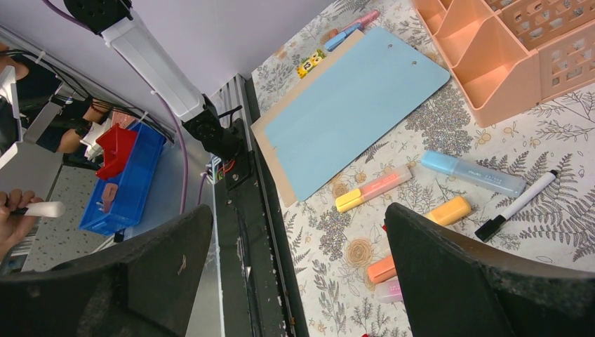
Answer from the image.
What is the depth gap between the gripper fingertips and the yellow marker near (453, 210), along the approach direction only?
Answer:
110mm.
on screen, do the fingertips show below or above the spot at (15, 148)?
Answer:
Below.
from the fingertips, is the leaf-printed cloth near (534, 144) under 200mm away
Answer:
Nope.
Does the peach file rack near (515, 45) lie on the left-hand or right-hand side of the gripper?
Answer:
Right.
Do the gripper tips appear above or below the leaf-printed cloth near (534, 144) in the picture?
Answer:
Below.
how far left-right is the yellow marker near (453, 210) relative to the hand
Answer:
Right: 179mm.
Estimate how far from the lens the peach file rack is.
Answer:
333mm.
